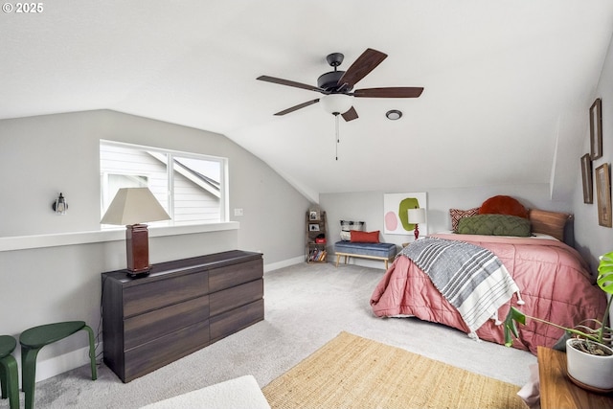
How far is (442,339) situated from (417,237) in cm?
228

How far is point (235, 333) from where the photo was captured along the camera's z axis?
2732mm

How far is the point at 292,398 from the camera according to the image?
6.01 ft

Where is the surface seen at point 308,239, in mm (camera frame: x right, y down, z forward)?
(50, 737, 5906)

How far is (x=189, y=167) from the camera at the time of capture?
13.9 ft

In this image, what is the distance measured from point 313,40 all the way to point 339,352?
96.4 inches

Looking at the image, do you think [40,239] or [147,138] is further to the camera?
[147,138]

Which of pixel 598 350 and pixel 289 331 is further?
pixel 289 331

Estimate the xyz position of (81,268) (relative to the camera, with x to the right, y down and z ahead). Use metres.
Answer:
(-1.77, 0.51, 2.24)

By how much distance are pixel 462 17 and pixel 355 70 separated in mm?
742

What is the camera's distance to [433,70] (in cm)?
253

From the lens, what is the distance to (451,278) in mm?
2717

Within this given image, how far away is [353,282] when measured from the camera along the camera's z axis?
14.5ft

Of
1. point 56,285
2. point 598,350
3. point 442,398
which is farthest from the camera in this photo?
point 56,285

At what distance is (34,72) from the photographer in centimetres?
171

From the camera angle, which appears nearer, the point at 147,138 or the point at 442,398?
the point at 442,398

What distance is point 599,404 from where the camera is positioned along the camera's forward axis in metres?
1.05

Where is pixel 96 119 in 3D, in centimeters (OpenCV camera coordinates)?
(-234, -95, 316)

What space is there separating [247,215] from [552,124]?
4.16m

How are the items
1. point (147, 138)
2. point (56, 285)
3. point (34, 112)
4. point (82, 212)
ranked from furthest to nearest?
point (147, 138), point (82, 212), point (34, 112), point (56, 285)

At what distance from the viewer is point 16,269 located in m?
1.97

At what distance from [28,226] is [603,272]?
13.4 ft

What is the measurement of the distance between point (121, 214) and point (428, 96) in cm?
299
